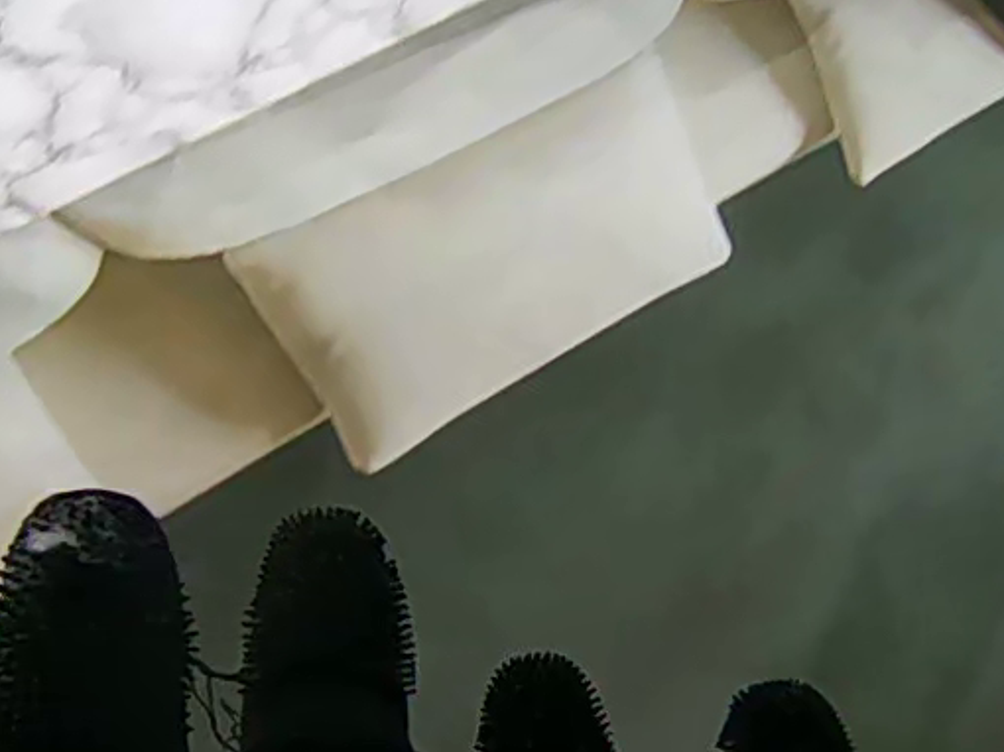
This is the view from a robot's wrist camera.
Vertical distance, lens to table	15 centimeters
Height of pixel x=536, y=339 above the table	15 centimeters
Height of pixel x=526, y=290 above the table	12 centimeters
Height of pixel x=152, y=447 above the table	9 centimeters
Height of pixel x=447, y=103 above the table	0 centimeters
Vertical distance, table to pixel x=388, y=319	9 centimeters
